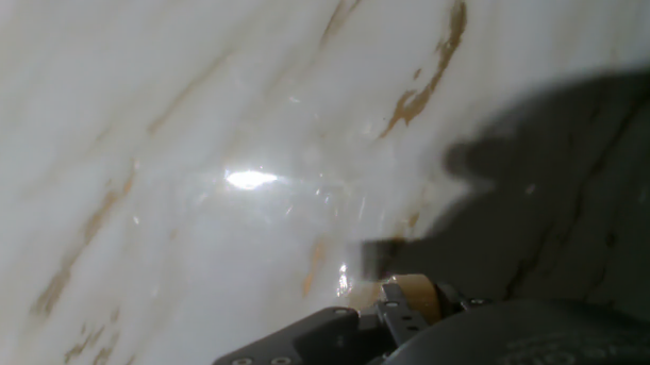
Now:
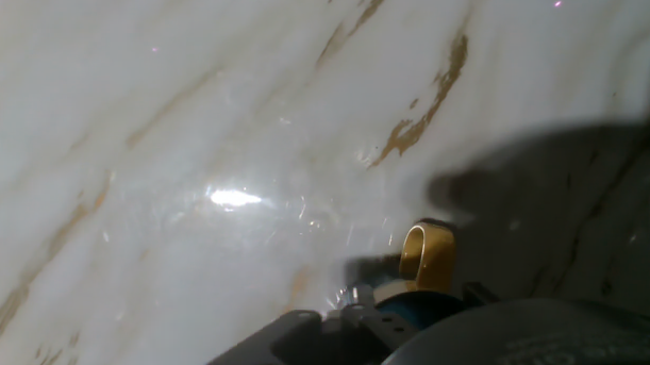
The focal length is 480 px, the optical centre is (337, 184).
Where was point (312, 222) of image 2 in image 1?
[327, 197]
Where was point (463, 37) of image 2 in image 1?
[461, 4]
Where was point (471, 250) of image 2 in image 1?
[480, 212]
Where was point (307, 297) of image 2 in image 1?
[327, 265]
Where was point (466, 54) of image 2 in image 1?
[465, 21]
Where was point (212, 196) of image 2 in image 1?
[230, 178]
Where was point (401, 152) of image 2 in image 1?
[407, 122]
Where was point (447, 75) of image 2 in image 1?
[448, 42]
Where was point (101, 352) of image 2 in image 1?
[141, 327]
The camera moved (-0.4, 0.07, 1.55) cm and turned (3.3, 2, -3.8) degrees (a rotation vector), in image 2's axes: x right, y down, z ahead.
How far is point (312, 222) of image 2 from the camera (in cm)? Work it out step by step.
Match in image 1: (327, 197)
Lens distortion: small
Without the rotation = (327, 197) rotated by (-3.3, -2, 3.8) degrees = (308, 224)
Shift in x = 308 - 312 = -4 px, too small to triangulate
Depth by eye: about 32.5 cm
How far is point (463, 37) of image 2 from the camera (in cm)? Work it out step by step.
Match in image 1: (461, 4)
Lens distortion: small
Without the rotation = (461, 4) rotated by (-3.3, -2, 3.8) degrees = (452, 44)
Shift in x = 452 - 463 = -11 px
Pixels from centre = 452 - 337 = 115 px
Depth = (focal length * move right - pixels from centre * move ahead) / shift = (480 * (-0.4) - 115 * 1.55) / (-11) = (-192 - 178.25) / (-11) = -370.25 / (-11) = 33.7 cm
